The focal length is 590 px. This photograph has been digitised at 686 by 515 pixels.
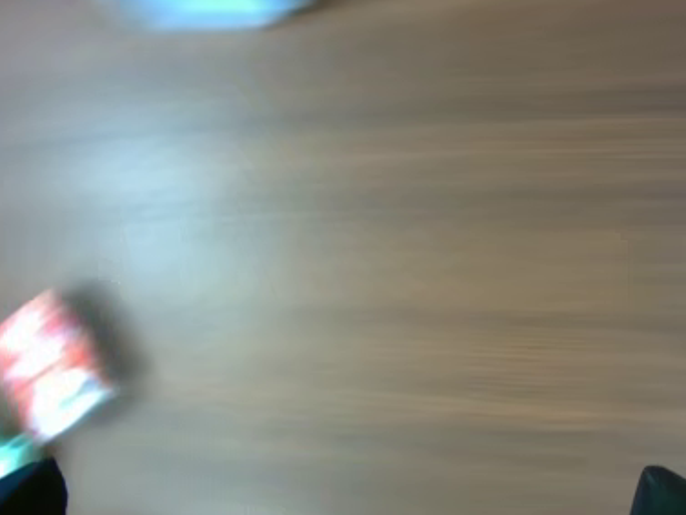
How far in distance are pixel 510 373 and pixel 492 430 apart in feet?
0.10

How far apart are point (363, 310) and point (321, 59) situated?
135 mm

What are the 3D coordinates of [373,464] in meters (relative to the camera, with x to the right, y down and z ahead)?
(0.017, 0.112, 0.314)

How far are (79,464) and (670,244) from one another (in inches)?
14.12

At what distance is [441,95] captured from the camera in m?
0.30

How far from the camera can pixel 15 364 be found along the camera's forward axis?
346mm

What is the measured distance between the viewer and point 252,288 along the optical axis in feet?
1.08

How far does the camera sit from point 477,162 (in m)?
0.29

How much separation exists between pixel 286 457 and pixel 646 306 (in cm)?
20.3

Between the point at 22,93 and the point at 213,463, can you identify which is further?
the point at 22,93

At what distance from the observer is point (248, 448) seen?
1.096 ft

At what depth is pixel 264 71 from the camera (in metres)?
0.33

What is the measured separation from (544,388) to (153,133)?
0.26m

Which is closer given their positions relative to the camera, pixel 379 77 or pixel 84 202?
pixel 379 77

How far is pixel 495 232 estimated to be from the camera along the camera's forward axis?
29.3 centimetres

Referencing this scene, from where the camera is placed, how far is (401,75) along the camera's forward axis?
0.998 feet

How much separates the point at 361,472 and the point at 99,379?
0.15 metres

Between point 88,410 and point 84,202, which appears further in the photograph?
point 84,202

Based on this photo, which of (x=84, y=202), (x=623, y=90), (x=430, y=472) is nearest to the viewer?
(x=623, y=90)

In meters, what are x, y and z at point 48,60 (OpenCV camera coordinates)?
(-0.180, -0.120, 0.364)

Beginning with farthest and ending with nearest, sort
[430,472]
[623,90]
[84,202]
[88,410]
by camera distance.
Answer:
[84,202]
[88,410]
[430,472]
[623,90]

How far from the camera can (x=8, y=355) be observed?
0.35 m

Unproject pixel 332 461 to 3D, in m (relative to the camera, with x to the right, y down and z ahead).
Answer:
(-0.006, 0.112, 0.320)
